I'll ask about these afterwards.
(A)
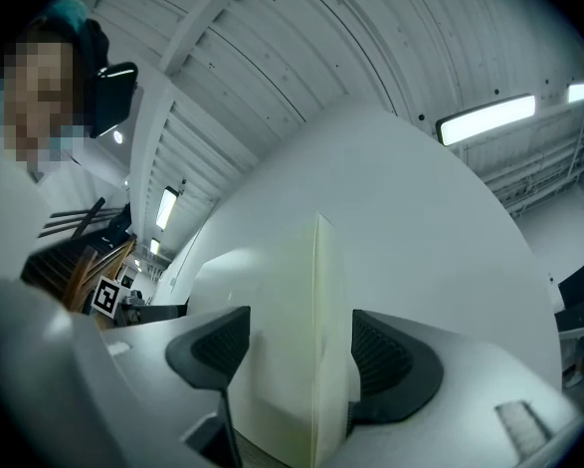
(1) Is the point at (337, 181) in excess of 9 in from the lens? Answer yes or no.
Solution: yes
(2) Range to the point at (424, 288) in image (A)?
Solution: 5 in
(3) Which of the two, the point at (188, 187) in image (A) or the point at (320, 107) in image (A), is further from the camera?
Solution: the point at (188, 187) in image (A)
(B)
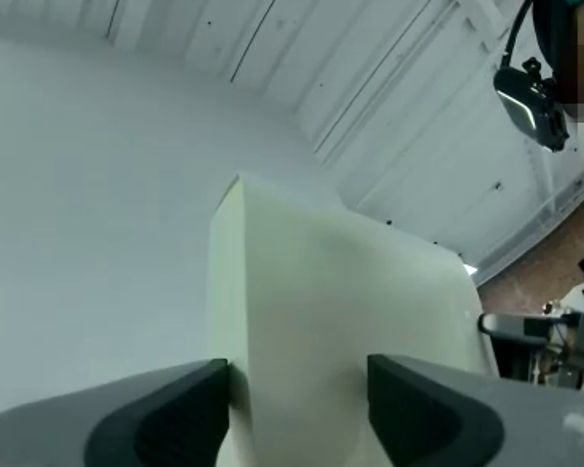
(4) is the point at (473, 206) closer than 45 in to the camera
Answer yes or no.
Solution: no
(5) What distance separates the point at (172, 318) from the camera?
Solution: 12 in
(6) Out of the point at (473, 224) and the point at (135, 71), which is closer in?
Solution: the point at (135, 71)
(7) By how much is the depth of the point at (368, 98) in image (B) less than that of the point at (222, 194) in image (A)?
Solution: 21 in
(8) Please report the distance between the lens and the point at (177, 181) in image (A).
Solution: 73 in
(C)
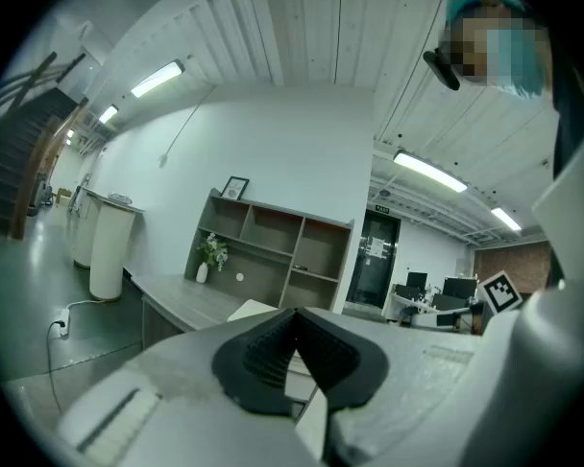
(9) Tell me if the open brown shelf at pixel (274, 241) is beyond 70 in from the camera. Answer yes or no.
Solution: no
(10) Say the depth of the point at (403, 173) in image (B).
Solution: 79 in
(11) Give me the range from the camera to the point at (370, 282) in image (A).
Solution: 7 in
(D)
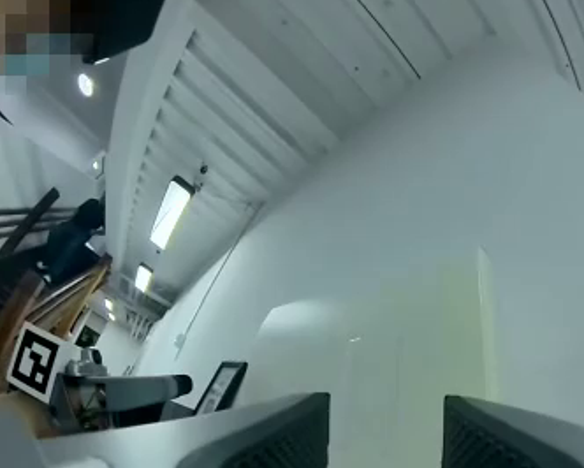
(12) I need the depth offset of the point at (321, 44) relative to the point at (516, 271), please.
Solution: 43 in
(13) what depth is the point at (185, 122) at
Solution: 82 in
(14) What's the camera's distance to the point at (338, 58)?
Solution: 52 in
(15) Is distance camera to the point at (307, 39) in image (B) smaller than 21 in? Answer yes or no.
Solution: no
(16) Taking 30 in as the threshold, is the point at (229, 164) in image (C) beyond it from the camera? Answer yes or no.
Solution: yes
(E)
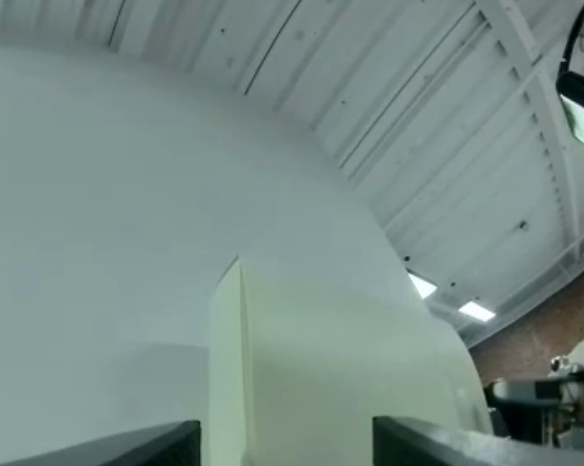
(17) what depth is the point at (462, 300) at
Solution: 131 in
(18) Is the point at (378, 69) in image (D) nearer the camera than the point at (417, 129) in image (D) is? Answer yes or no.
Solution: no
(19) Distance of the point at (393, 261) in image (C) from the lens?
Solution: 121 in
